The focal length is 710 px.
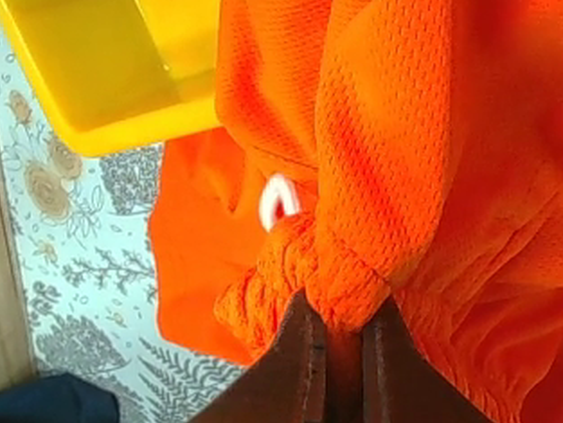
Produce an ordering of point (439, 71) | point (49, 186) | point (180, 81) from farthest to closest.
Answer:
point (49, 186) → point (180, 81) → point (439, 71)

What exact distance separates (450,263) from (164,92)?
208 mm

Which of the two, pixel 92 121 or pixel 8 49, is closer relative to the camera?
pixel 92 121

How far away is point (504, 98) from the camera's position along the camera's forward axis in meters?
0.147

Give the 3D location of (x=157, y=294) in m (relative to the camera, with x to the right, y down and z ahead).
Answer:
(-0.071, 0.048, 0.418)

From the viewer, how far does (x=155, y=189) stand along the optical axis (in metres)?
0.392

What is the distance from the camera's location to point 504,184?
0.151 metres

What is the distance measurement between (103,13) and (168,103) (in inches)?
2.70

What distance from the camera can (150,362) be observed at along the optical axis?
482 mm

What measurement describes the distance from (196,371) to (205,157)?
0.179 m

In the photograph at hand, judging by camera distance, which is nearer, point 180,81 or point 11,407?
point 180,81

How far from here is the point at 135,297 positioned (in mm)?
455

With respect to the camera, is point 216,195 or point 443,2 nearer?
point 443,2

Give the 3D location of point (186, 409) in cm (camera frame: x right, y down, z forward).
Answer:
(-6.3, 13.3, 48.3)

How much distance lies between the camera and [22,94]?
42.5cm

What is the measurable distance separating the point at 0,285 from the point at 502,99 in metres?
0.452

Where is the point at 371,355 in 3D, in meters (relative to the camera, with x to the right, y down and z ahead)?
(0.014, 0.021, 0.105)

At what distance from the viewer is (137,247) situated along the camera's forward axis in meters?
0.427

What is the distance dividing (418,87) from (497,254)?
60mm

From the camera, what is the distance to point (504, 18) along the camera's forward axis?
13.9 cm

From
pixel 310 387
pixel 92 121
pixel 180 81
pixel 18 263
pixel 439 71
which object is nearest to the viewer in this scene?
pixel 310 387

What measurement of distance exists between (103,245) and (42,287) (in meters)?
0.099

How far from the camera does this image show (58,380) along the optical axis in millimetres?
559
